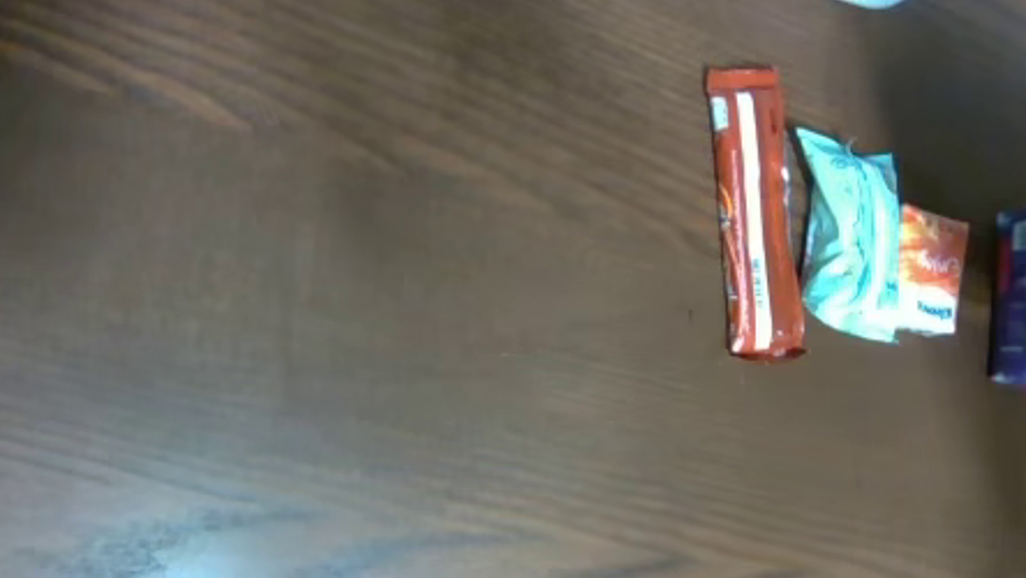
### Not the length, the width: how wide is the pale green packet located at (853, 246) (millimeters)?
Around 56 mm

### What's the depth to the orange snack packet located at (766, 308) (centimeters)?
Around 44.7 cm

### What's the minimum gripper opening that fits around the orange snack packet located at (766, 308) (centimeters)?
Around 4.2 cm

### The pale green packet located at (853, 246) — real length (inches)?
Around 4.5 in

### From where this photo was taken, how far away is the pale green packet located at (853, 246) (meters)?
Around 0.452 m

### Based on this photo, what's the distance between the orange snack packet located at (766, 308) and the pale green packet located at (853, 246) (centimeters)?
Around 6.7 cm

